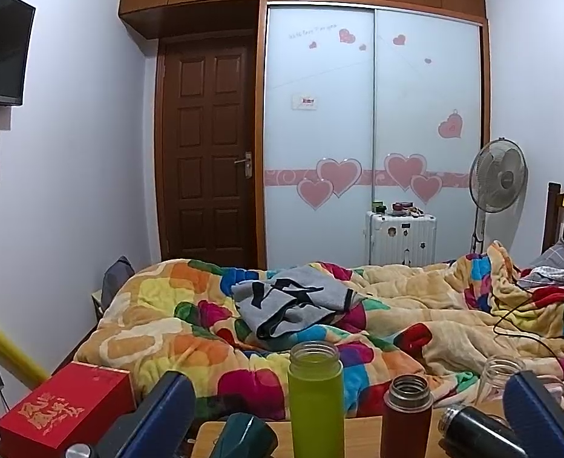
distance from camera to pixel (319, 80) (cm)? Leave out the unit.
229.4

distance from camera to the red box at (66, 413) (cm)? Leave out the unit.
49.8

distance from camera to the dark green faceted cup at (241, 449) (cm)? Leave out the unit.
38.2

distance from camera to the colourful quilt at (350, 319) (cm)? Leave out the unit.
97.6

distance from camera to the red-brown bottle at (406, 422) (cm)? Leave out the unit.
36.5

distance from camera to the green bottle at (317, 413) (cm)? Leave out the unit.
36.4

